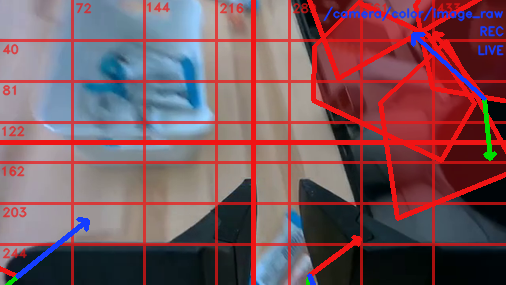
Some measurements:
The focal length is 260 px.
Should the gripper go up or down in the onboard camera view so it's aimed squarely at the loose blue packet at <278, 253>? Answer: down
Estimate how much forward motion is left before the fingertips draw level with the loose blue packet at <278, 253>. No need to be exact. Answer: 11cm
